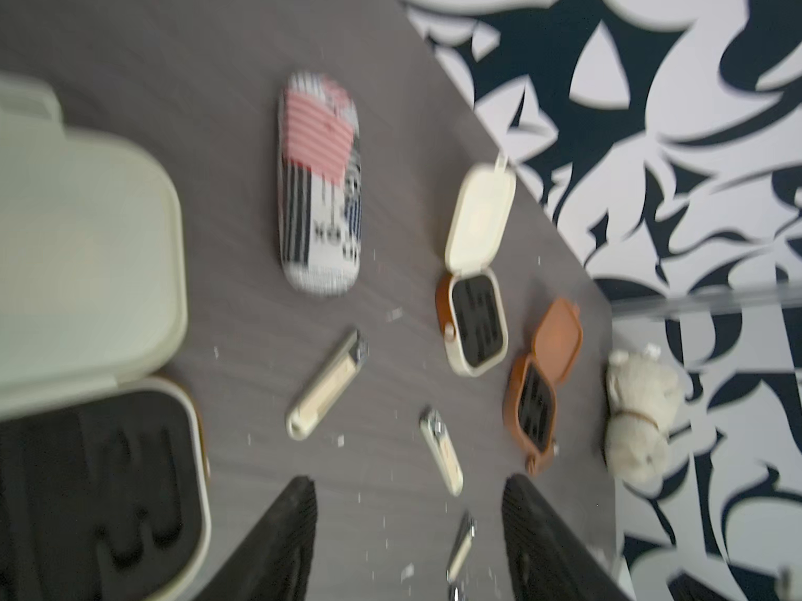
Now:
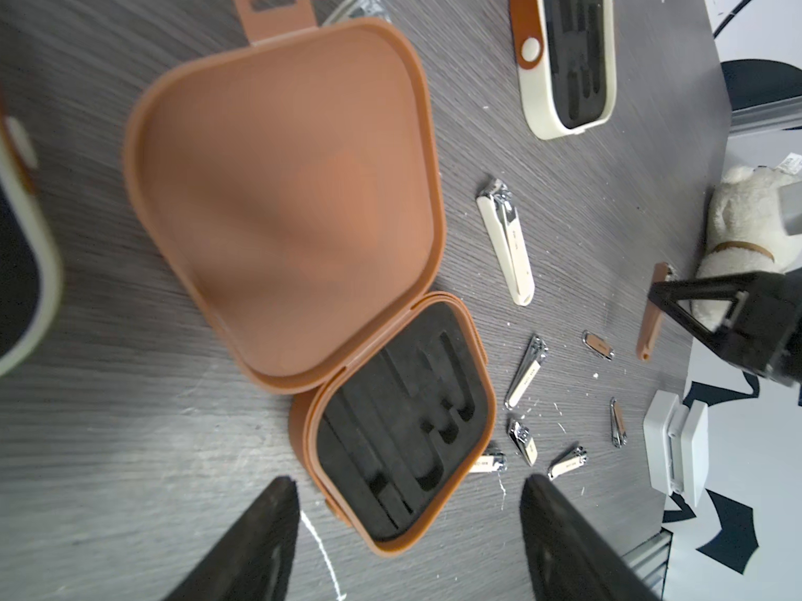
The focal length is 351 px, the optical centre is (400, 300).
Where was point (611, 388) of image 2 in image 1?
hidden
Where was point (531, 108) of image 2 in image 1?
[452, 359]
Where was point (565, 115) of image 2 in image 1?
[474, 358]
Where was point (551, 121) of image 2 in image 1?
[464, 368]
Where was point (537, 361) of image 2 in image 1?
[469, 537]
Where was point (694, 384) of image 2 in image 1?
[623, 535]
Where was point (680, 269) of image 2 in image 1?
[586, 435]
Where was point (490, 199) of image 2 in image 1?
[427, 425]
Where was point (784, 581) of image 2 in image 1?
out of view
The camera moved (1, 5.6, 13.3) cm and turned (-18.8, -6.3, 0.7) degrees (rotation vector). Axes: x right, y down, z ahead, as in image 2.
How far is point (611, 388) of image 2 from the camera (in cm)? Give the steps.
In image 1: hidden, so can't triangulate
Depth ≈ 38.8 cm
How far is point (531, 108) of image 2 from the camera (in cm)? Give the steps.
In image 1: (452, 359)
Lens distortion: small, but non-square pixels can throw off triangulation
Depth ≈ 23.6 cm
